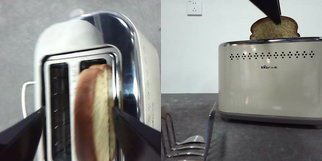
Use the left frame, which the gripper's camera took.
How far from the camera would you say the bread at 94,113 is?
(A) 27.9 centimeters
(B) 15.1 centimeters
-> B
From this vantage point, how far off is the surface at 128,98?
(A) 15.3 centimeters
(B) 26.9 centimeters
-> A
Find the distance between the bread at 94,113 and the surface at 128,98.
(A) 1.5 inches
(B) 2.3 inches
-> A
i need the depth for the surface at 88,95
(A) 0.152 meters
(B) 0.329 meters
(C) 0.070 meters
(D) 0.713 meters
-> A
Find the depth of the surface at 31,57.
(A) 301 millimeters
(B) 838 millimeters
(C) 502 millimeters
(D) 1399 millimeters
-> C
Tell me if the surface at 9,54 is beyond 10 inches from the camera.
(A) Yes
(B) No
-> A
